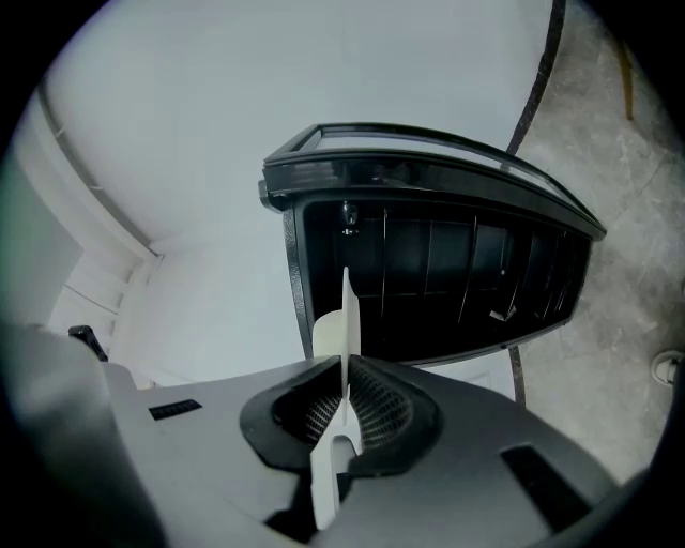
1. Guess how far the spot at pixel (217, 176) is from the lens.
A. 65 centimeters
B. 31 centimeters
A.
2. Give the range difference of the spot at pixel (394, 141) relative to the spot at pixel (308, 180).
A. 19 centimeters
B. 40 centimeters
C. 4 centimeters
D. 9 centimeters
A.
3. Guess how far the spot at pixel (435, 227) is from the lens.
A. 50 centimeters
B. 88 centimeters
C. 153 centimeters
A.
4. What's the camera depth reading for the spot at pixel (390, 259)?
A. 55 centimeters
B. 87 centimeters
A.
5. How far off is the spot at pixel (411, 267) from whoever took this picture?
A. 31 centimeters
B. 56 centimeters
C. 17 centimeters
B.
